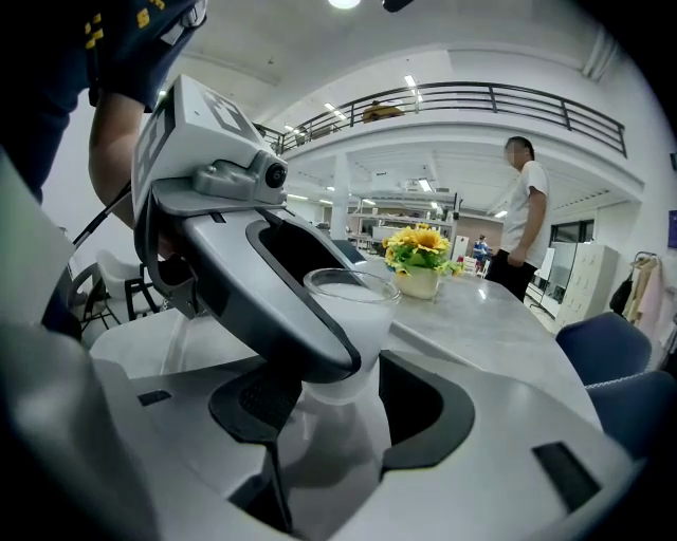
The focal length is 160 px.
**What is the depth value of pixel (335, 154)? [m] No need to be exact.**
Roughly 2.74 m.

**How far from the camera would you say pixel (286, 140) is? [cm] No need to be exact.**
Roughly 381 cm.

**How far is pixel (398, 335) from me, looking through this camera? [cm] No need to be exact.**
Roughly 20 cm.

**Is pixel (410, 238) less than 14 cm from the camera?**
No.

